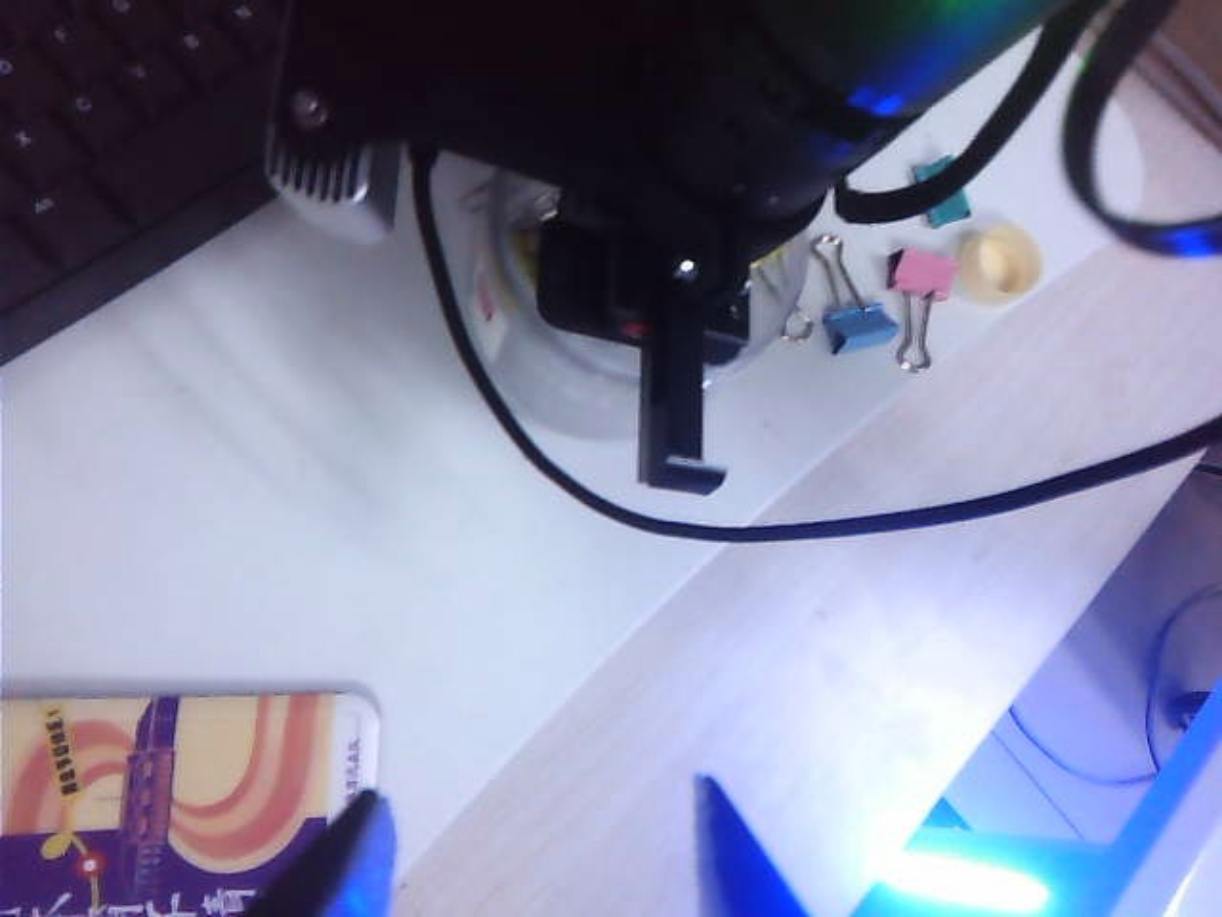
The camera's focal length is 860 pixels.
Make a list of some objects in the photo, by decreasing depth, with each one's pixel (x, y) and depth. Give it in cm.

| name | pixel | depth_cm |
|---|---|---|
| beige tape roll | [1001, 264] | 37.7 |
| pink binder clip | [928, 276] | 36.0 |
| blue binder clip | [863, 325] | 34.4 |
| black keyboard | [132, 132] | 26.2 |

